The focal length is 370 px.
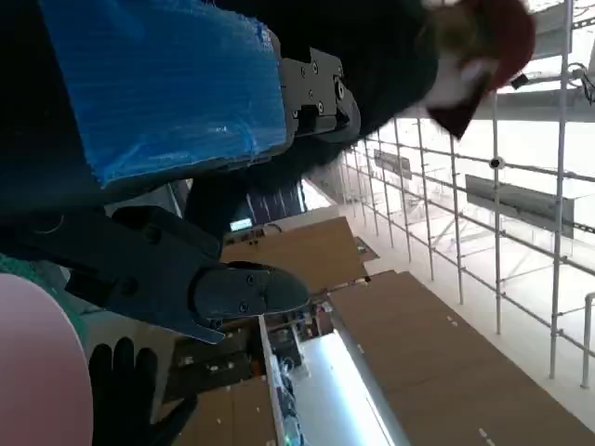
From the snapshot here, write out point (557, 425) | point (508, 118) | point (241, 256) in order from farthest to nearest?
point (241, 256) > point (508, 118) > point (557, 425)

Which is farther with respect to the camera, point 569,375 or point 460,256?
point 460,256

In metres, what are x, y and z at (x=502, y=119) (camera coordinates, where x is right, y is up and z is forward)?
(1.446, 0.744, 2.536)

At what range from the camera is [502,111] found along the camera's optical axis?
99.18 inches

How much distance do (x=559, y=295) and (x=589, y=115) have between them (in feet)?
4.103

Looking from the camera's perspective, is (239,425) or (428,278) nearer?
(239,425)

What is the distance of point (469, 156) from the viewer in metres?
2.987

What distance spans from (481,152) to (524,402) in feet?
5.906

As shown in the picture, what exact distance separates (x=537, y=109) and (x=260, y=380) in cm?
239.1

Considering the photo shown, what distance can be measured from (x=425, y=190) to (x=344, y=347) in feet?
6.216

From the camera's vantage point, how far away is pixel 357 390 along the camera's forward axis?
2.370 meters

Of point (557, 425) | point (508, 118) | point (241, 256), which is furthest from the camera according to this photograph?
point (241, 256)

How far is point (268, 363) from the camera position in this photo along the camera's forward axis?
2.338m

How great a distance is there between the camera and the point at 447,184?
3402 mm

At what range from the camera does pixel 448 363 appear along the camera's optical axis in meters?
2.266

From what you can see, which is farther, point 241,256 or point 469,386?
point 241,256

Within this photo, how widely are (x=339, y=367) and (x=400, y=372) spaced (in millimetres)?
470

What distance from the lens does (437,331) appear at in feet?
8.385

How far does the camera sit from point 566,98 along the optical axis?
6.636 ft

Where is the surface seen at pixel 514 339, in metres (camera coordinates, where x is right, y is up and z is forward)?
(1.601, -0.839, 2.651)

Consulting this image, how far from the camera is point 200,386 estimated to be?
2258mm

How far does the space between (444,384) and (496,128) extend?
181.3 centimetres

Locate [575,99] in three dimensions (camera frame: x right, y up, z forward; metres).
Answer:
(1.536, 0.690, 1.983)
